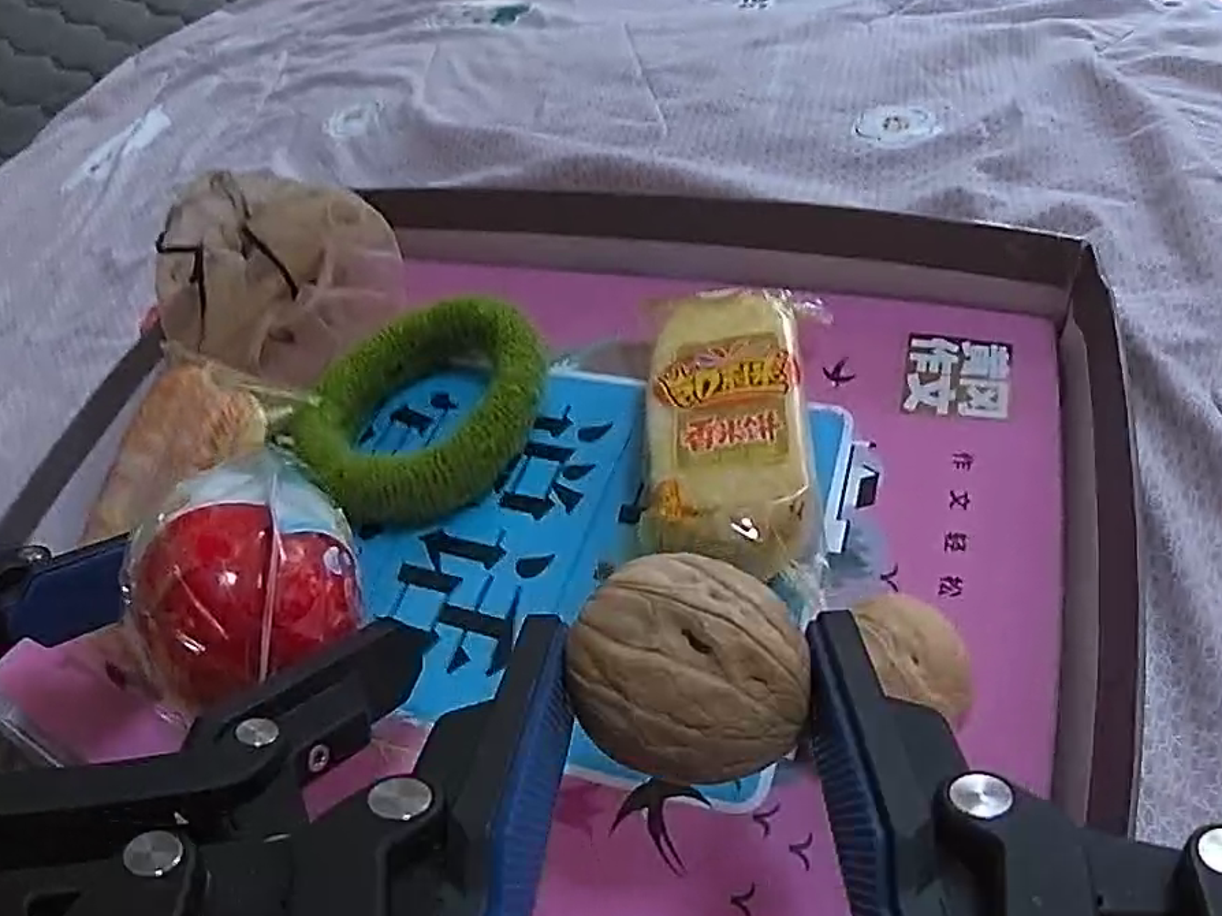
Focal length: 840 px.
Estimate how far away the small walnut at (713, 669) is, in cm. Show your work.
Physical size ≈ 3.2 cm
Endpoints: (566, 669), (808, 669)
Apparent size = 808 − 566 = 242 px
Distance = focal length × physical size / apparent size = 840 × 3.2 / 242 = 11.1 cm
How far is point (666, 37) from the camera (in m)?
0.408
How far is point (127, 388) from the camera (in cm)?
24.4
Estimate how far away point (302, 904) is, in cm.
6.0
